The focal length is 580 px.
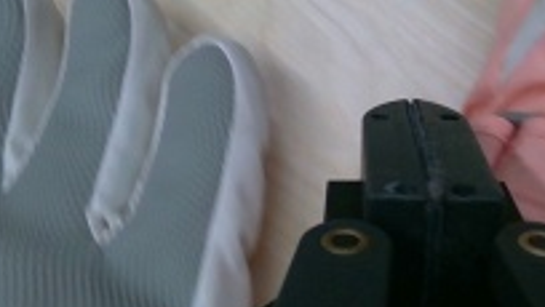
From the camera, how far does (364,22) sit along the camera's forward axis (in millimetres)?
162

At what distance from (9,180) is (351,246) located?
0.10 metres

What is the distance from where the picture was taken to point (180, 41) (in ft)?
0.57

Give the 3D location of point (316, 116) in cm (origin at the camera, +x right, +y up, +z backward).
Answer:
(1.2, 1.0, -15.7)

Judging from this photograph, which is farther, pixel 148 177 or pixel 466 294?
pixel 148 177

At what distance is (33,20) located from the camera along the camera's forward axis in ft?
0.50

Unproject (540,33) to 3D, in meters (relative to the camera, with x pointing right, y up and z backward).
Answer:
(0.053, 0.024, -0.107)

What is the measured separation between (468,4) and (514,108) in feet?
0.21

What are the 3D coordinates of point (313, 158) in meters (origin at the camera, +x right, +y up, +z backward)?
(0.011, -0.001, -0.153)

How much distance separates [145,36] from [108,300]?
6.2 centimetres

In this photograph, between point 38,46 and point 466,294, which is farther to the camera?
point 38,46

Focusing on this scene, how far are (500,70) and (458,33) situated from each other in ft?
0.17

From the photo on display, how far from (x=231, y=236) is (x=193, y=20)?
2.97 inches

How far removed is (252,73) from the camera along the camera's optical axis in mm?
141

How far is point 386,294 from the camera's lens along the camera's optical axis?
0.06 m

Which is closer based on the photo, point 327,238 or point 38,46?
point 327,238

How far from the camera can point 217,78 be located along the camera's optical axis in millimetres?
138

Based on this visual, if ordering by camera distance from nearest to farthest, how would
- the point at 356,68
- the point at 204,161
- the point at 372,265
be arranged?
the point at 372,265
the point at 204,161
the point at 356,68

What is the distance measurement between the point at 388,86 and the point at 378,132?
0.07m

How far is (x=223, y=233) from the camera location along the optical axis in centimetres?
12.8

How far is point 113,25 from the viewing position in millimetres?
147

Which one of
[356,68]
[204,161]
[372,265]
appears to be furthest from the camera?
[356,68]

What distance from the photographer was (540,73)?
0.343ft
